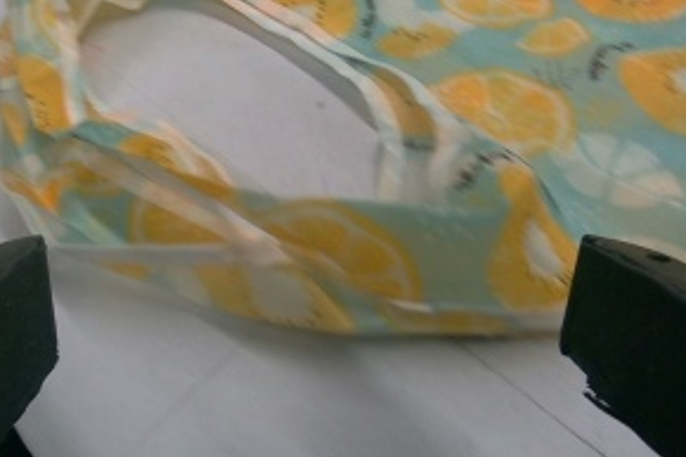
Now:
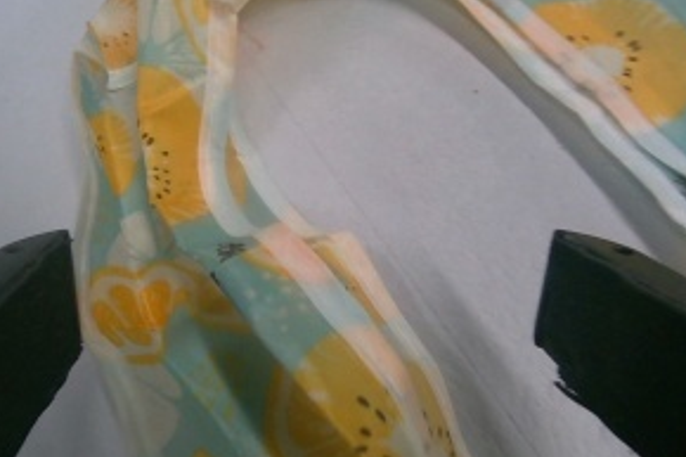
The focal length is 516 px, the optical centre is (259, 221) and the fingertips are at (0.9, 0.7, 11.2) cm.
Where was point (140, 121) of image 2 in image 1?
[23, 90]
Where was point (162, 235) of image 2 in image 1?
[48, 157]
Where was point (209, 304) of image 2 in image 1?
[84, 177]
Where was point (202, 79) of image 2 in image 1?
[58, 59]
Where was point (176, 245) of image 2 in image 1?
[58, 156]
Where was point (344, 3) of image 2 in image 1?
[152, 16]
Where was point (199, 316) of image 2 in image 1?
[78, 187]
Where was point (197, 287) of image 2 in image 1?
[73, 170]
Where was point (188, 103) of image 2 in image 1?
[51, 73]
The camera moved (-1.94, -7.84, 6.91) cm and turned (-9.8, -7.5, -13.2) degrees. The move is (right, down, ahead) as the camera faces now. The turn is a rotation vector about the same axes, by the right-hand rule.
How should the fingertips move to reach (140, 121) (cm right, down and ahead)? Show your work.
Match in image 1: (23, 90)
Lens distortion: small
Corrected for the turn = (23, 90) rotated by (9.8, 7.5, 13.2) degrees = (134, -45)
Shift in y = -45 − 121 = -166 px
Pixels from centre = -45 − 221 = -266 px
Depth = (focal length × move down − pixels from centre × move ahead) ÷ shift = (516 × (-7.84) − (-266) × 6.91) ÷ (-166) = (-4045.44 − (-1838.06)) ÷ (-166) = -2207.38 ÷ (-166) = 13.3 cm
Right of the camera = (x − centre x) × depth ÷ focal length = (140 − 259) × 13.3 ÷ 516 = -3.1 cm
Down from the camera = (y − centre y) × depth ÷ focal length = (121 − 221) × 13.3 ÷ 516 = -2.6 cm
From the fingertips = (right, down, depth) − fingertips = (-3.1, -2.6, 13.3) − (0.9, 0.7, 11.2) = (-4.0, -3.3, 2.1) cm
Between the fingers? no
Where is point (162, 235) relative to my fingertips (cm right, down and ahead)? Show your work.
Match in image 1: (48, 157)
Lens distortion: small
Corrected for the turn = (48, 157) rotated by (9.8, 7.5, 13.2) degrees = (146, 30)
Shift in y = 30 − 235 = -205 px
Pixels from centre = 30 − 221 = -191 px
Depth = (focal length × move down − pixels from centre × move ahead) ÷ shift = (516 × (-7.84) − (-191) × 6.91) ÷ (-205) = (-4045.44 − (-1319.81)) ÷ (-205) = -2725.63 ÷ (-205) = 13.3 cm
Right of the camera = (x − centre x) × depth ÷ focal length = (162 − 259) × 13.3 ÷ 516 = -2.5 cm
Down from the camera = (y − centre y) × depth ÷ focal length = (235 − 221) × 13.3 ÷ 516 = 0.4 cm
From the fingertips = (right, down, depth) − fingertips = (-2.5, 0.4, 13.3) − (0.9, 0.7, 11.2) = (-3.4, -0.3, 2.1) cm
Between the fingers? no
